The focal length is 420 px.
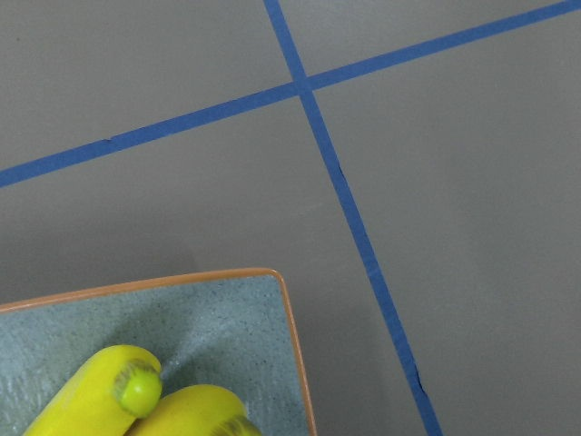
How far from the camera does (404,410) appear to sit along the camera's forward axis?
28.4cm

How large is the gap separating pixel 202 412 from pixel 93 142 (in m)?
0.184

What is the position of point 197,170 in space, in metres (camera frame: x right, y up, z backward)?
(-0.061, 0.033, -0.278)

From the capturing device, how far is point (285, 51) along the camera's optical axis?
0.295 m

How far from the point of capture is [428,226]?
0.983ft

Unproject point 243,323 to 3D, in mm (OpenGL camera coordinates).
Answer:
(-24, -54, -220)

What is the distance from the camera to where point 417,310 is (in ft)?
0.959

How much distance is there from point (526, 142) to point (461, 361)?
17.0 cm

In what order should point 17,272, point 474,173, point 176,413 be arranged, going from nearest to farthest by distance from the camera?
point 176,413 → point 17,272 → point 474,173

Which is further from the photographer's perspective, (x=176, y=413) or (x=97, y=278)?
(x=97, y=278)

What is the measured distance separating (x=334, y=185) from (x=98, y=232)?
156mm

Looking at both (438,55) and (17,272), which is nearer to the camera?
(17,272)

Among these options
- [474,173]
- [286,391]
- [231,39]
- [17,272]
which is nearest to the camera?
[286,391]

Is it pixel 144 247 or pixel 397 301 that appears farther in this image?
pixel 397 301

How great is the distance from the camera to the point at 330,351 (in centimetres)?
28.0

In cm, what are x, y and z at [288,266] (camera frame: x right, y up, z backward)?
(-0.1, -3.1, -28.1)

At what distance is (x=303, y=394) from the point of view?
21.6cm

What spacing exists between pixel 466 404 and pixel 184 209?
23.4cm

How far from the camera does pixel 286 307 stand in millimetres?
215

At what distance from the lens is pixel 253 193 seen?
28.2 cm

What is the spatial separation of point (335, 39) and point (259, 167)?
10.9 cm

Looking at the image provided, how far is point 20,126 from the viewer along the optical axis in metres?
0.263

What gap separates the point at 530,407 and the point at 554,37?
283 mm
